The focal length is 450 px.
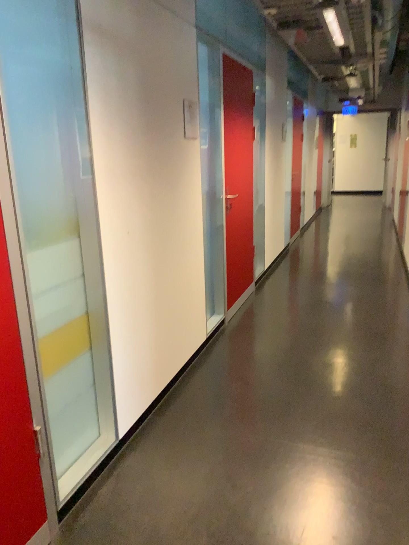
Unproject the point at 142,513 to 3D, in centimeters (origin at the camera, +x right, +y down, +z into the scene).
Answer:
(-25, 101, 185)

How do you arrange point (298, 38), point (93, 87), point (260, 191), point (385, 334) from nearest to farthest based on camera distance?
point (93, 87)
point (385, 334)
point (298, 38)
point (260, 191)

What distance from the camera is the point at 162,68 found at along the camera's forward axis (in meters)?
2.42

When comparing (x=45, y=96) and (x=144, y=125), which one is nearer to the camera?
(x=45, y=96)

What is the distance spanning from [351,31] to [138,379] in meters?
3.17

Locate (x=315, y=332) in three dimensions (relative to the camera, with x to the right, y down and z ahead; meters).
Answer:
(0.89, 0.52, 3.61)

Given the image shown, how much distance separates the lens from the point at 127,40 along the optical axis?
2.05 metres

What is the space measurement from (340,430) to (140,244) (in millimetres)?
1408

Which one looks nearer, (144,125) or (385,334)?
(144,125)

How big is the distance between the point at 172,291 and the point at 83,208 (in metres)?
0.97

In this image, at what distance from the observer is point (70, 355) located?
197 cm

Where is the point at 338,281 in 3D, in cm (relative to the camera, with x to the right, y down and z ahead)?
(148, 16, 495)

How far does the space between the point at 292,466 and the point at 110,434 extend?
0.86 metres

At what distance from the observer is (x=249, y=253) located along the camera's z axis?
4.45 meters

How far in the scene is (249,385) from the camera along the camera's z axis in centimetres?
284

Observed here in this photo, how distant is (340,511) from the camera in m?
1.82

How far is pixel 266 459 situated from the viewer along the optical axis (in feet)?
7.04

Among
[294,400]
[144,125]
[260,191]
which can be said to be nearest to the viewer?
[144,125]

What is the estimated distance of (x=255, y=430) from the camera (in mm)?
2379

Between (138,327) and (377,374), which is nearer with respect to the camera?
(138,327)

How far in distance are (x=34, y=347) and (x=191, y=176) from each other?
1710 mm

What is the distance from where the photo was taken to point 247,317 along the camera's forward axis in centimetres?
402

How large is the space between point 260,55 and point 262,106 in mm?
458
